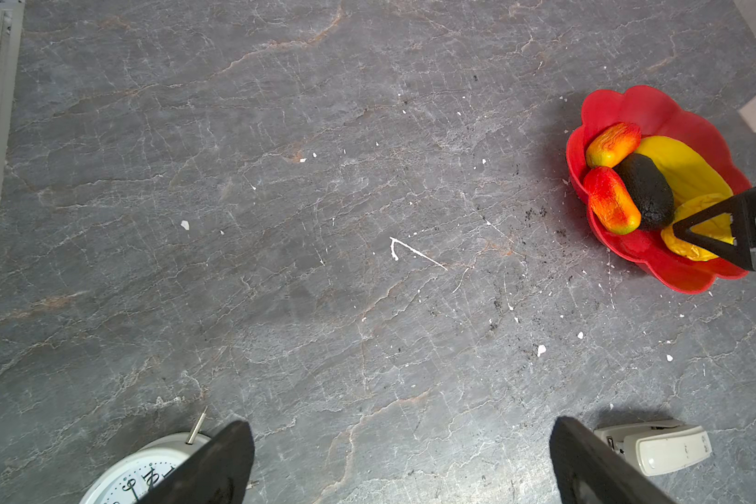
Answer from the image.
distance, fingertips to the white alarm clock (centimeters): 23.6
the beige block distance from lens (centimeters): 28.0
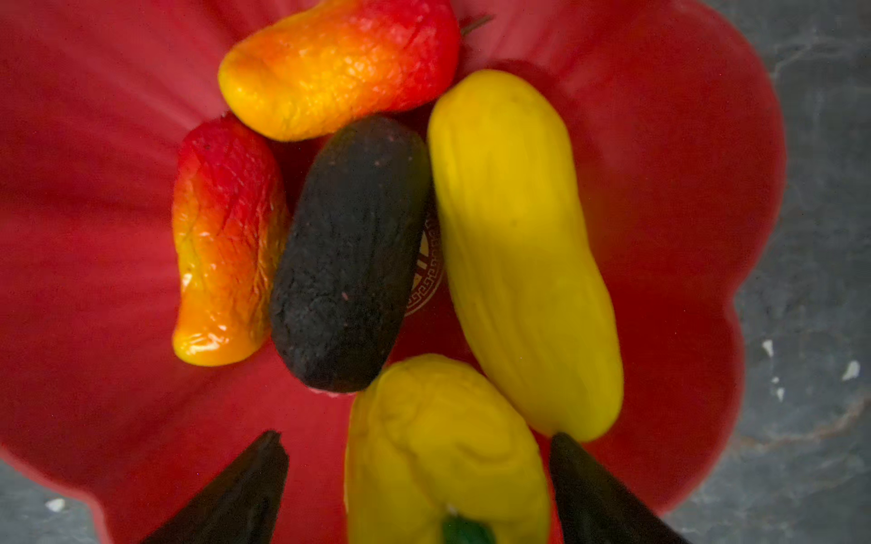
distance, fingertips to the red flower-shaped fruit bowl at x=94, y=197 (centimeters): 13.4
